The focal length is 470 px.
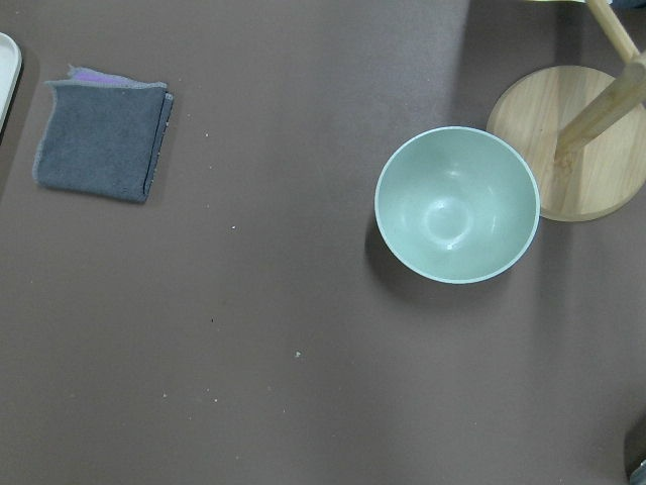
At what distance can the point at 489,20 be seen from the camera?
47.0 cm

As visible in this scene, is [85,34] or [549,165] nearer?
[549,165]

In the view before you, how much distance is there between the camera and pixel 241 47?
1.614 feet

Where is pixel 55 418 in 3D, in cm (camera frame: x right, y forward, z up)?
(-26.0, 45.0, -17.2)

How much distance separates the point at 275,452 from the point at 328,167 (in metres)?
0.273

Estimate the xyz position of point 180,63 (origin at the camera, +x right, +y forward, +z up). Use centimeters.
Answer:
(-15.3, 49.6, 18.9)

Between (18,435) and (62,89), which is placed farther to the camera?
(62,89)

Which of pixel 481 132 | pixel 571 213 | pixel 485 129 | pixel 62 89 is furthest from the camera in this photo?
pixel 62 89

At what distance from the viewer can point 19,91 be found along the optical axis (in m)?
0.510

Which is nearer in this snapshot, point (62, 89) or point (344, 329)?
point (344, 329)

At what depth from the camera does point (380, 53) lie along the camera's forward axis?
47.6 centimetres

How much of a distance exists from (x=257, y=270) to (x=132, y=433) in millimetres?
193

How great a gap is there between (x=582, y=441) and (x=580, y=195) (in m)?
0.216

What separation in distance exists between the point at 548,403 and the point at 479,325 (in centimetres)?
8.7

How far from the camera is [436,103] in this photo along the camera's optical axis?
462 millimetres

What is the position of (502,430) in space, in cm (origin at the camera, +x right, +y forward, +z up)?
(15.6, 41.0, -16.7)

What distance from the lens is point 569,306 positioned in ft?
1.379

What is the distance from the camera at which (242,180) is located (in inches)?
18.47

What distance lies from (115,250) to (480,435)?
389mm

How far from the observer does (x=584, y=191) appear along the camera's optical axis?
1.393 ft

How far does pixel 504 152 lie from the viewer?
0.396 meters

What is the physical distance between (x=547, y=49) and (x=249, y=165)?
31.6 centimetres

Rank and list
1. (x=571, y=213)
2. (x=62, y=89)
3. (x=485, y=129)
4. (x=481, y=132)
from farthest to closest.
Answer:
(x=62, y=89), (x=485, y=129), (x=571, y=213), (x=481, y=132)
